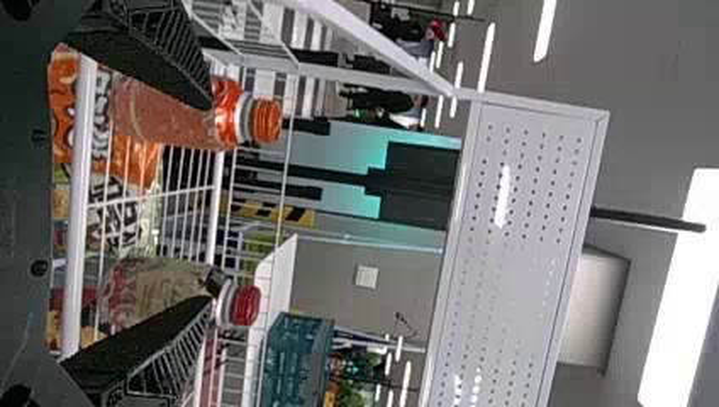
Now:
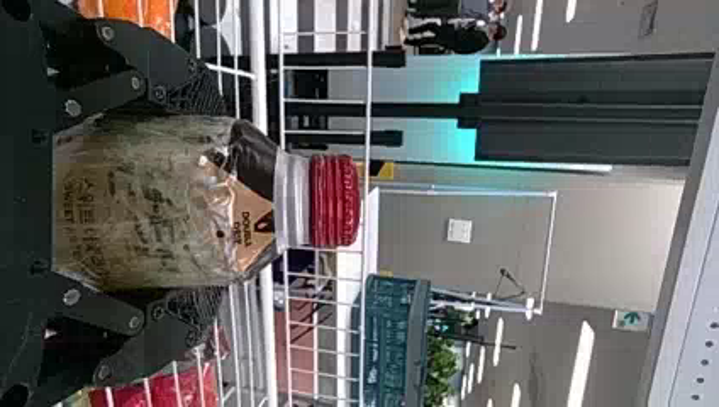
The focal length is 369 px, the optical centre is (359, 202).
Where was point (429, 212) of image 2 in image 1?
[341, 258]
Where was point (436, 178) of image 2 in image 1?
[348, 229]
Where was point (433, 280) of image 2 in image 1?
[337, 320]
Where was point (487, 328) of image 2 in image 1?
[396, 371]
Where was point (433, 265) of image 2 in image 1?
[341, 307]
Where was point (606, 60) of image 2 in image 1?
hidden
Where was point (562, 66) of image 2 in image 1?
[446, 156]
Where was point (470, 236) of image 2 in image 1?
[375, 282]
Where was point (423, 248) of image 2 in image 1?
[333, 290]
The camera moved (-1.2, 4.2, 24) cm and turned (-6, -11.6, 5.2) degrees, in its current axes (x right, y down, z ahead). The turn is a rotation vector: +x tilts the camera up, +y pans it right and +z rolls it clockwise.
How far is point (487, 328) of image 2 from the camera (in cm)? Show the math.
Same point in image 1: (396, 371)
Lens distortion: small
Corrected for the turn = (396, 371) rotated by (6, 11.6, -5.2) degrees = (485, 325)
Parallax in y = 325 - 328 = -3 px, too small to triangulate
Depth ≈ 650.7 cm
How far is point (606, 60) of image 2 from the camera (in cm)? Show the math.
Same point in image 1: hidden, so can't triangulate
Depth ≈ 113.2 cm
